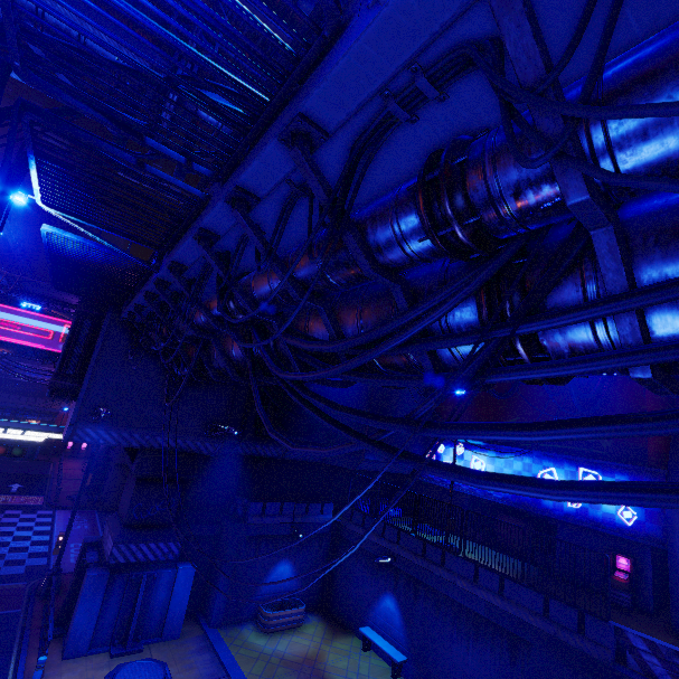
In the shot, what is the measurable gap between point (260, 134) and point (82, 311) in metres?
13.9

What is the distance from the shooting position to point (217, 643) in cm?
1472

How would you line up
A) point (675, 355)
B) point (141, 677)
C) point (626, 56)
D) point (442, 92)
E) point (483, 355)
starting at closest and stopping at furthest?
point (626, 56) → point (675, 355) → point (442, 92) → point (483, 355) → point (141, 677)

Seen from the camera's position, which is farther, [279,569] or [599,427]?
[279,569]

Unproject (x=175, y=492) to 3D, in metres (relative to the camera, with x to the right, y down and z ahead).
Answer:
(-7.38, 6.87, 16.04)

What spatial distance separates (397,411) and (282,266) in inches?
783

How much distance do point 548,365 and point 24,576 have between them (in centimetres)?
2549

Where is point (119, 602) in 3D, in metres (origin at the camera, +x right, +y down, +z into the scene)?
(-8.52, 10.15, 13.83)

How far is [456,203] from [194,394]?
15355mm

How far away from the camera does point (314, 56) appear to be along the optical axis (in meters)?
3.00

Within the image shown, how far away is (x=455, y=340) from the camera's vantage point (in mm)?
3561

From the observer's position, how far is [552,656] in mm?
11116

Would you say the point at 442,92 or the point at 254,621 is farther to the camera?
the point at 254,621

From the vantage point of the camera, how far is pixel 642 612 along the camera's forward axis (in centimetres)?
1466

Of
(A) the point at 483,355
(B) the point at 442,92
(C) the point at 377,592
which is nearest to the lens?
(B) the point at 442,92

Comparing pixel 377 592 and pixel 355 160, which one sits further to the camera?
pixel 377 592

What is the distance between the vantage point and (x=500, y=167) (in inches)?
103

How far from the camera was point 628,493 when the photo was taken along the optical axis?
2214mm

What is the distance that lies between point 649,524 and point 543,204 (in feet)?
61.9

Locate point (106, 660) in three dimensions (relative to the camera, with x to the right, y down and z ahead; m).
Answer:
(-8.42, 11.60, 12.94)

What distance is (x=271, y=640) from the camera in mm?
15609

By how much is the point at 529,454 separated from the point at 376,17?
21.3 metres

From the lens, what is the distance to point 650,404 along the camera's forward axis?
17067 millimetres
